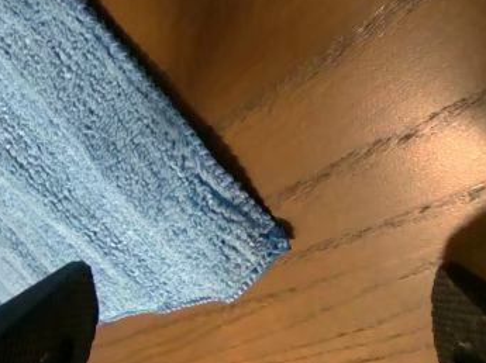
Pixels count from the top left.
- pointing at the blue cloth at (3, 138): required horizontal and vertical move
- Left by 8.7 centimeters, then up by 0.4 centimeters.
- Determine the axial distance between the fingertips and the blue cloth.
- 6.8 centimeters.
